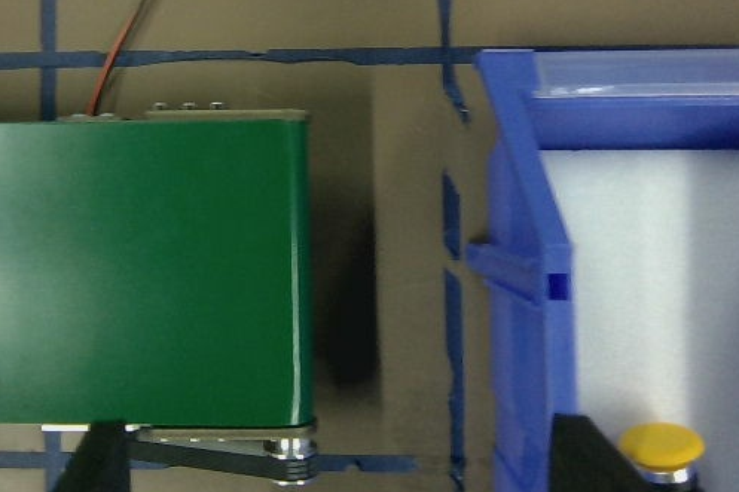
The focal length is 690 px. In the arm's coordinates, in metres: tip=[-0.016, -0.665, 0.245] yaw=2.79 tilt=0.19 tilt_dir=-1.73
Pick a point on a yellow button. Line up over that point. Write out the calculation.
Yellow button: pixel (659, 445)
Going straight down, the gripper lands at: (323, 313)
Gap right in the picture ≈ 0.172 m
Gap up in the picture ≈ -0.068 m
Picture right, in the arm's axes = (cos(yaw), sin(yaw)) = (cos(2.79), sin(2.79)) = (-0.939, 0.344)
Picture up, in the arm's axes = (-sin(yaw), cos(yaw)) = (-0.344, -0.939)
Move = gap right × picture right + gap up × picture up = 0.172 × (-0.939, 0.344) + (-0.068) × (-0.344, -0.939) = (-0.138, 0.123) m
Target = tip + move = (-0.016, -0.665) + (-0.138, 0.123) = (-0.154, -0.542) m
Length of the move = √((-0.138)² + 0.123²) = 0.185 m
Lined up already (within 0.02 m)? 0.185 ≥ 0.02, so no
